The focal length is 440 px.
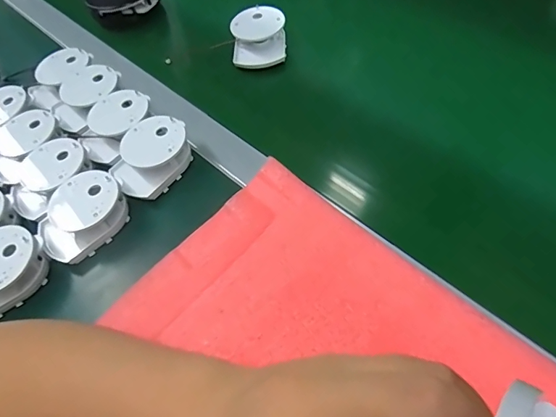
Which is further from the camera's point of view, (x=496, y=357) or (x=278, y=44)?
(x=278, y=44)

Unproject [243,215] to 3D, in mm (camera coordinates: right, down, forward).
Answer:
(-29, 5, 367)

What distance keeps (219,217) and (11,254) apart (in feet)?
0.572

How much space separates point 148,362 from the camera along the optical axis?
0.701ft

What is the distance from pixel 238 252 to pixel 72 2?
1.278 meters

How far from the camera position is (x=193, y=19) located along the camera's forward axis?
1.197 m

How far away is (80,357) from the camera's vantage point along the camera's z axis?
223 millimetres

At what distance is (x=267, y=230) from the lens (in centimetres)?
35.8

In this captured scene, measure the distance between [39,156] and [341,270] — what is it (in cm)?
31.4

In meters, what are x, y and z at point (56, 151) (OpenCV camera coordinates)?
(-0.216, -0.056, 0.425)

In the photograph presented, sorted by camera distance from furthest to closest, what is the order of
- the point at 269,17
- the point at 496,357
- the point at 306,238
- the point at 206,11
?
the point at 206,11 → the point at 269,17 → the point at 306,238 → the point at 496,357

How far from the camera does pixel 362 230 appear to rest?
13.56 inches

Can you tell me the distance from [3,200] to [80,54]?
205 mm

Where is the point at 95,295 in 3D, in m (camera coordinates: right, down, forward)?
(-0.151, 0.072, 0.364)

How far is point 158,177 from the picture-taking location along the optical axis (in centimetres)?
42.7

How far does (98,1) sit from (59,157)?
28.3 cm

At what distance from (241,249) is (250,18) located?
0.302m

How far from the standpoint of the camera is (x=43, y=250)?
0.380 meters

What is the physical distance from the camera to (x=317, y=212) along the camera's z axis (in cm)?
35.6

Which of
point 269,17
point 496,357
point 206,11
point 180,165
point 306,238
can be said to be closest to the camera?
point 496,357

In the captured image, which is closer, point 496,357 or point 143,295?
point 496,357

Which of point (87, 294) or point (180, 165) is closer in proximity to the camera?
point (87, 294)

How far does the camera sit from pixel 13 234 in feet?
1.215
